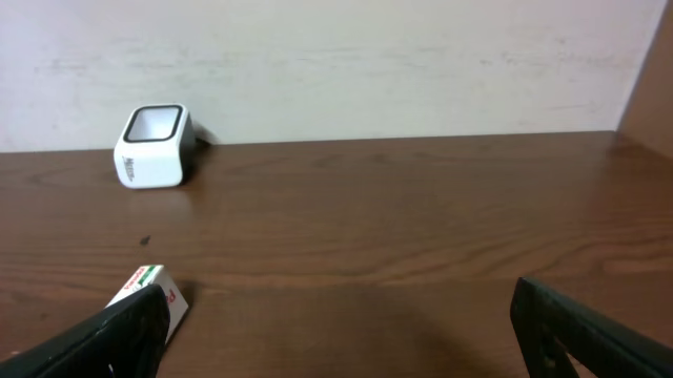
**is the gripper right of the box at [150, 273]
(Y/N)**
Y

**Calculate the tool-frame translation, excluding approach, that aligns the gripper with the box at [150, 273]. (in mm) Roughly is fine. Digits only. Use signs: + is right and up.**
-144, -100

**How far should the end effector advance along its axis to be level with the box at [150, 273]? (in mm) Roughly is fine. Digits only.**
141

